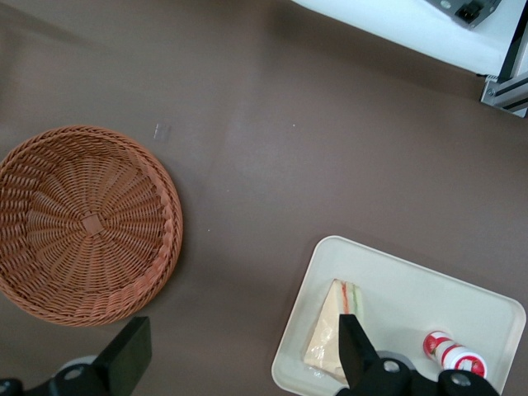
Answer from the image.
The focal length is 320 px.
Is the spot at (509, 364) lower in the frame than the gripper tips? Yes.
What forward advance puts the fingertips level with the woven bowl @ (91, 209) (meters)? 0.350 meters more.
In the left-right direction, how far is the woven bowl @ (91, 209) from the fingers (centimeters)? Roughly 26.7 centimeters left.
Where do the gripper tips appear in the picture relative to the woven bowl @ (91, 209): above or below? The gripper tips appear below the woven bowl @ (91, 209) in the picture.
